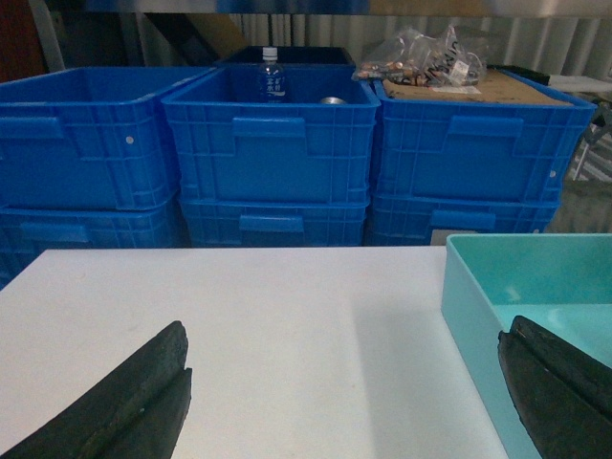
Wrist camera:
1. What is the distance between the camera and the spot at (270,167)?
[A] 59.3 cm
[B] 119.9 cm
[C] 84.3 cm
A
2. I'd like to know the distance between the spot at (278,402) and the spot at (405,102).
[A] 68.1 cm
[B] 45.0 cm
B
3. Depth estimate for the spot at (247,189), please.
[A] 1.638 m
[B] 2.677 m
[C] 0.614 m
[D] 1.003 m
C
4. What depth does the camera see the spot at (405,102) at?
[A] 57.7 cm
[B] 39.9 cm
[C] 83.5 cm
A
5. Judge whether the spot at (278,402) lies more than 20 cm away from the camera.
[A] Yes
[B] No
A
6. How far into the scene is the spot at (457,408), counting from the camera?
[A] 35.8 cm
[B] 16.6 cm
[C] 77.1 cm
A
